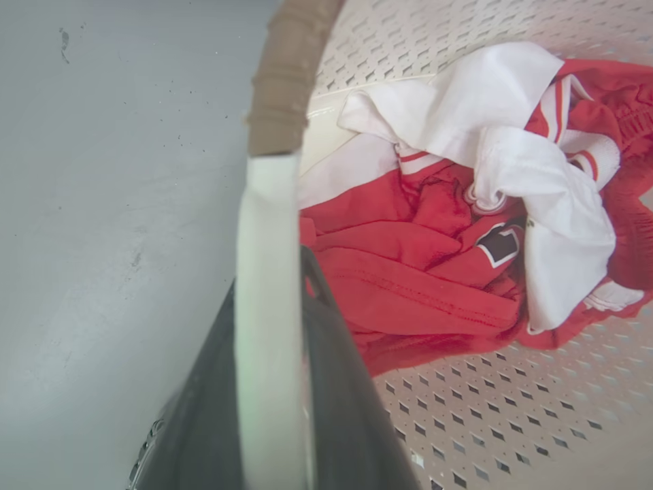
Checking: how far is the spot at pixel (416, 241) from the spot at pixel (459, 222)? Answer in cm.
3.4 centimetres

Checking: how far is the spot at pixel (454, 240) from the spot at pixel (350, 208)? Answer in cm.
7.1 centimetres

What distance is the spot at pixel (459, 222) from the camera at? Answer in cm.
23.1 centimetres

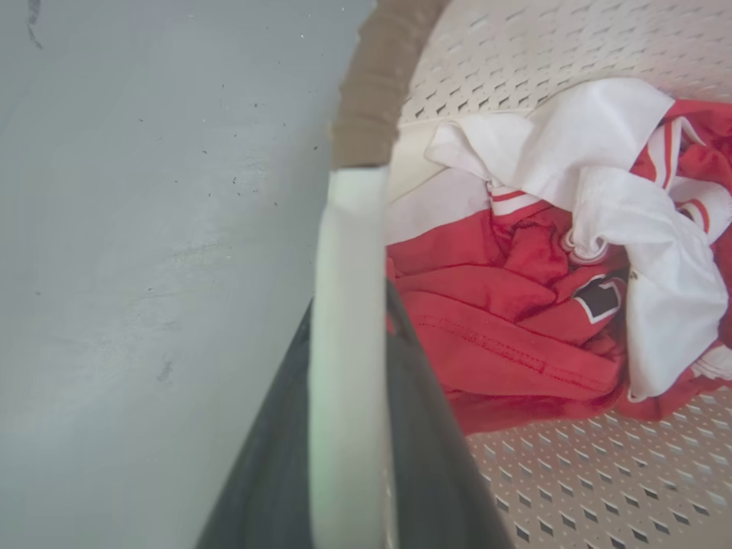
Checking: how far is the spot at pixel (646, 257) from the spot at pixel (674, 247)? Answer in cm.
1.3 centimetres

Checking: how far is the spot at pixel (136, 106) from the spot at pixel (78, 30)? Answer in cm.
6.6 centimetres

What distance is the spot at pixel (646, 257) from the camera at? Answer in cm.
20.3 centimetres

